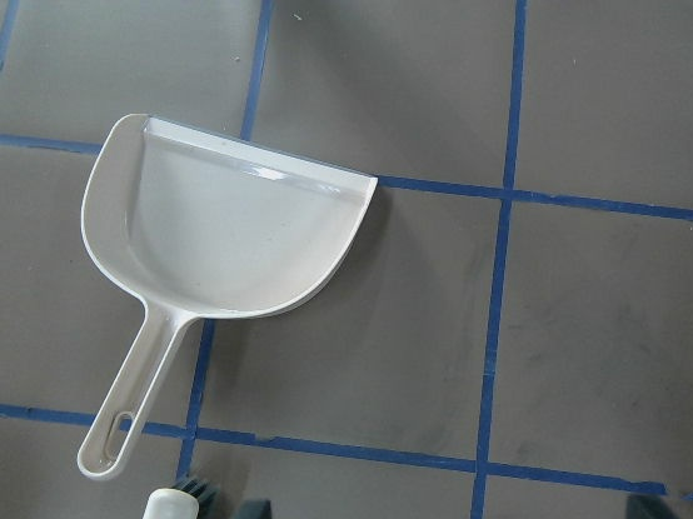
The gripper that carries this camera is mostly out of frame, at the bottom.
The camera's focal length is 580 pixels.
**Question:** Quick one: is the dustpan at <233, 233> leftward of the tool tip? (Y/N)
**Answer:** Y

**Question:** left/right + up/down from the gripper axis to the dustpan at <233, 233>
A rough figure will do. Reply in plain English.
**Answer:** You'd move 16cm left and 8cm up.

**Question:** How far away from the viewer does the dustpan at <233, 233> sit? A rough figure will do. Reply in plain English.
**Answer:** Estimated at 51cm.

